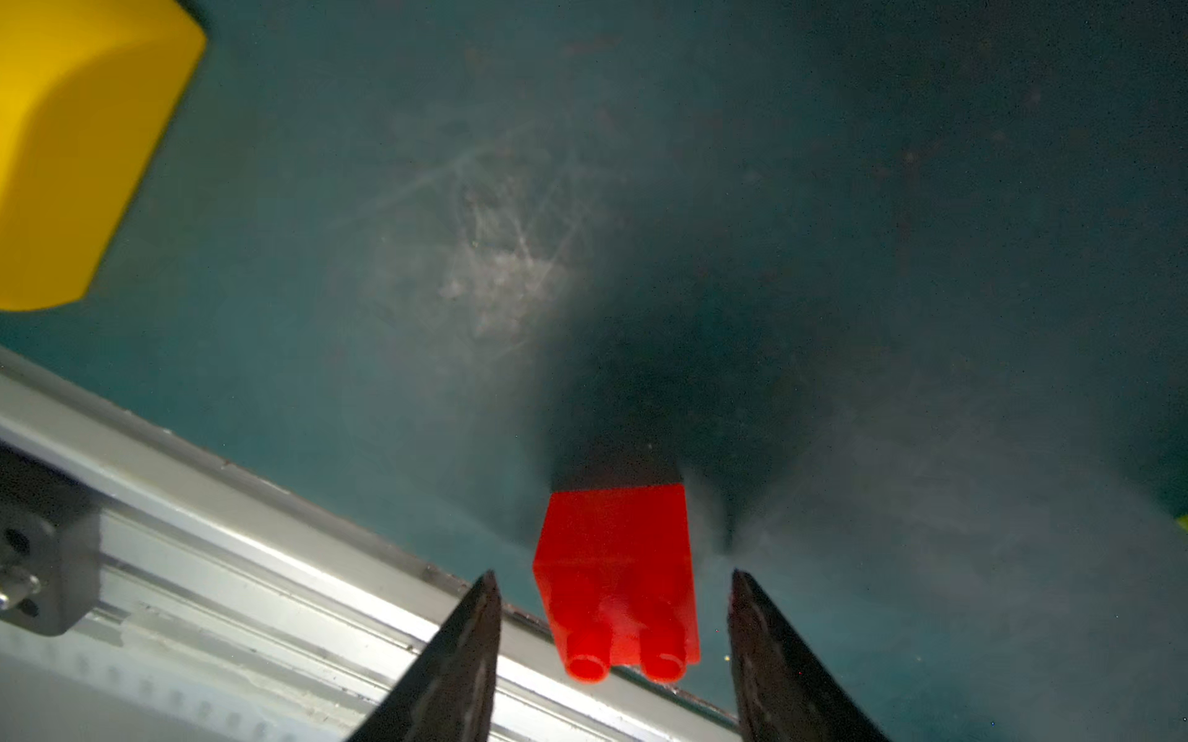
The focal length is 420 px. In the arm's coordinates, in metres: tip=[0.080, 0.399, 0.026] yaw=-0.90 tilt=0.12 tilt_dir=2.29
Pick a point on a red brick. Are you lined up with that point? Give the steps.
Red brick: pixel (616, 546)
Spot straight below the gripper: (602, 603)
Gap right in the image: about 0.003 m
Gap up in the image: about 0.021 m
Image right, in the arm's axes = (cos(yaw), sin(yaw)) = (cos(-0.90), sin(-0.90)) = (0.622, -0.783)
Image up, in the arm's axes = (-sin(yaw), cos(yaw)) = (0.783, 0.622)
Move = gap right * image right + gap up * image up = 0.003 * (0.622, -0.783) + 0.021 * (0.783, 0.622) = (0.018, 0.011) m
Target = tip + move = (0.080, 0.399) + (0.018, 0.011) = (0.098, 0.410) m
Length of the move = sqrt(0.018^2 + 0.011^2) = 0.021 m
Lined up (within 0.02 m)? 0.021 >= 0.02, so no
